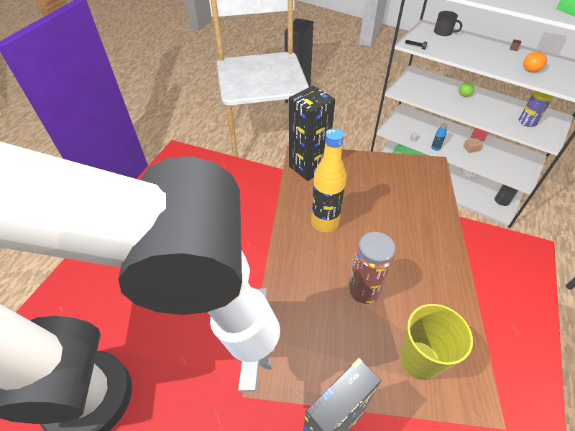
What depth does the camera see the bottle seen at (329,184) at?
From the viewpoint of this photo, the bottle seen at (329,184) is 705 millimetres away.
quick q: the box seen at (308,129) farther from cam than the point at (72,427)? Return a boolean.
true
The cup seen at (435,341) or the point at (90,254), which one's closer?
Weighing the point at (90,254) against the cup seen at (435,341) for camera distance, the nearer is the point at (90,254).
